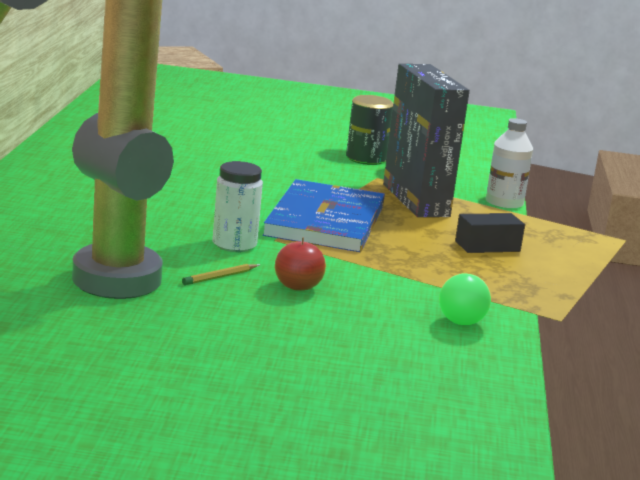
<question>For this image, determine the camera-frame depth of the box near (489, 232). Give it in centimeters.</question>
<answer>185</answer>
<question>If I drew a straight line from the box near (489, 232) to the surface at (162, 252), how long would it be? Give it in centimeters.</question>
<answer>49</answer>
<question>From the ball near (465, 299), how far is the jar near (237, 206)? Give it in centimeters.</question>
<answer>36</answer>
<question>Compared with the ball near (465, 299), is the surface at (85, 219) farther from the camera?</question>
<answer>Yes</answer>
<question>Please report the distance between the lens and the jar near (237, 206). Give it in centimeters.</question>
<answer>174</answer>
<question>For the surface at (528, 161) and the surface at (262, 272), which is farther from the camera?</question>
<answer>surface at (528, 161)</answer>
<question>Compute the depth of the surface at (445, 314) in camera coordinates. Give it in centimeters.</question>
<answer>160</answer>
